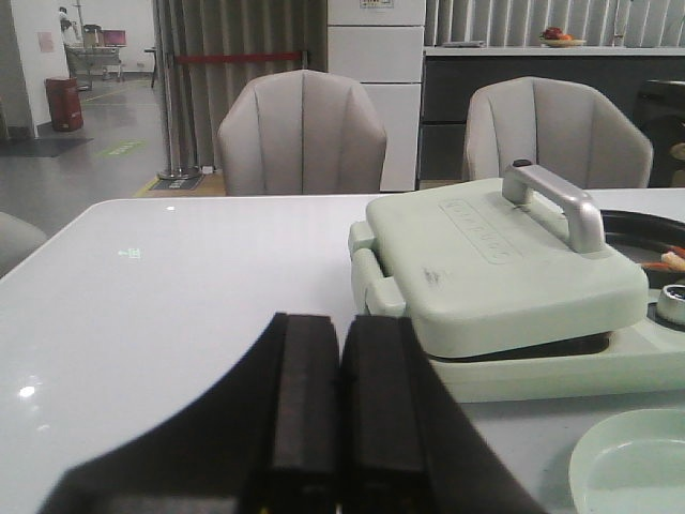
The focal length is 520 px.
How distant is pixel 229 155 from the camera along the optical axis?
1519mm

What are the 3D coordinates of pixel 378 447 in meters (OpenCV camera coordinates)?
(0.005, 0.029, 0.073)

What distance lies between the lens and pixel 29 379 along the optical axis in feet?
1.43

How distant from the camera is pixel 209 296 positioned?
0.58m

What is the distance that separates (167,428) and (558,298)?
0.33m

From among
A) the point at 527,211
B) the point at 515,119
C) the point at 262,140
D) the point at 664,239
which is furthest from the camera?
the point at 262,140

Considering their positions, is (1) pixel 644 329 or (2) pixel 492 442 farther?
(1) pixel 644 329

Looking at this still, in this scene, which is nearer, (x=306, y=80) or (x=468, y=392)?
(x=468, y=392)

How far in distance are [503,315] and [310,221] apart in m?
0.49

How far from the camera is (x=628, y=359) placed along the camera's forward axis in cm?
36.8

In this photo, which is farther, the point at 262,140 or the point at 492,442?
the point at 262,140

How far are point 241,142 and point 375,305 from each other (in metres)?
1.23

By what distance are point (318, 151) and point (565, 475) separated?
1.37 m

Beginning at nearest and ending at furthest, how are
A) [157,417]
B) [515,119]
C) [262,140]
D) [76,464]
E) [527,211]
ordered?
[76,464]
[157,417]
[527,211]
[515,119]
[262,140]

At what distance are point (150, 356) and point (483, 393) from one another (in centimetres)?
28.7

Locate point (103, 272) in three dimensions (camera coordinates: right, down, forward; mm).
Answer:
(-288, 47, 633)

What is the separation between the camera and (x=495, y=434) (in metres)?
0.37

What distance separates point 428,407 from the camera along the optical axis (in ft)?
0.27

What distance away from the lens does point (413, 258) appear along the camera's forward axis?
42.1cm

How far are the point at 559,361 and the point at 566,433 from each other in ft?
0.19

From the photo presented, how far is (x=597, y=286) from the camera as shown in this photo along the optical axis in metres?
0.36

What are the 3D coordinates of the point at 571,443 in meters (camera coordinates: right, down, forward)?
(0.157, 0.146, 0.366)

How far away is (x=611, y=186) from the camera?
4.497ft
